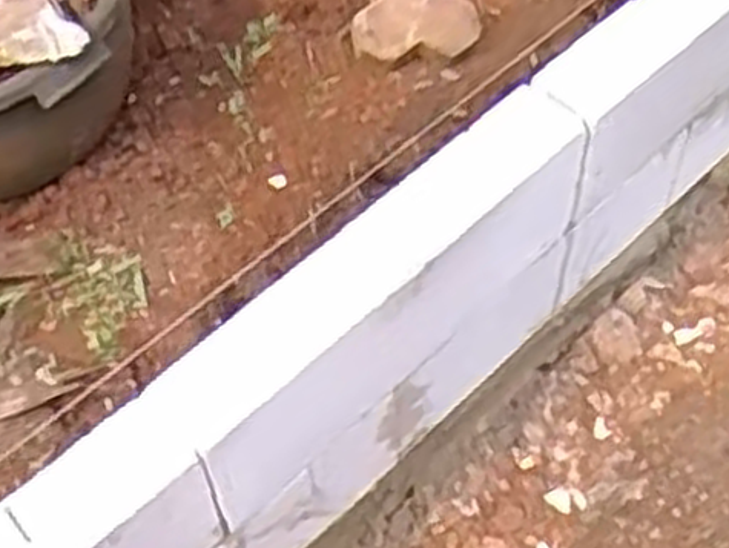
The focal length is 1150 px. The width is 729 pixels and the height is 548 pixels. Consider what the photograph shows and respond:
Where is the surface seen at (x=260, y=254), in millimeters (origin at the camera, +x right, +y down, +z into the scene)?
(-151, -28, 1668)

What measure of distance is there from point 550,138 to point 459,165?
10.9 centimetres

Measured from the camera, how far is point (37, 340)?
1564mm

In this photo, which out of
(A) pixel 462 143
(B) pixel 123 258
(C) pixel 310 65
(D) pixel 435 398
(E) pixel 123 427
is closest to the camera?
(E) pixel 123 427

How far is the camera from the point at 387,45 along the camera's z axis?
1.799 m

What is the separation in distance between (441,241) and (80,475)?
0.451 metres

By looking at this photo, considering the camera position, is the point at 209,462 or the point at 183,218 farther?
the point at 183,218

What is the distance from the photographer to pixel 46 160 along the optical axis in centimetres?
158.7

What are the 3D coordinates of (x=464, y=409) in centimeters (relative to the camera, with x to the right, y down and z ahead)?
(13.8, 18.7, 158.3)

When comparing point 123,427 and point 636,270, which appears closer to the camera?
point 123,427

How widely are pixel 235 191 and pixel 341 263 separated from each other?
0.514 meters

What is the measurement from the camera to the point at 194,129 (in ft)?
5.658

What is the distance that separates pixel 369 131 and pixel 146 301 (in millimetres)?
458

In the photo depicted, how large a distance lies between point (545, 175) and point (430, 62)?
56.4 cm

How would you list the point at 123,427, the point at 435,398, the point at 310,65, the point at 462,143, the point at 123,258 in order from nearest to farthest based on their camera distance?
the point at 123,427 → the point at 462,143 → the point at 435,398 → the point at 123,258 → the point at 310,65

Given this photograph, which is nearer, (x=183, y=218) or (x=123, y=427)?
(x=123, y=427)

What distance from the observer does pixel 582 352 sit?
1696 millimetres

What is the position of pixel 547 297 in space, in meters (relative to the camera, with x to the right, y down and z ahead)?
(0.251, 0.032, 1.581)

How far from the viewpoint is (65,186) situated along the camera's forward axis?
1649 mm

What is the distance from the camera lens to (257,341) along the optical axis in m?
1.171

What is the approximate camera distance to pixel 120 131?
1.691 m

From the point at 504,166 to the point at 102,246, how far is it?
633 mm

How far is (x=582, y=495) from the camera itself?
1.572 m
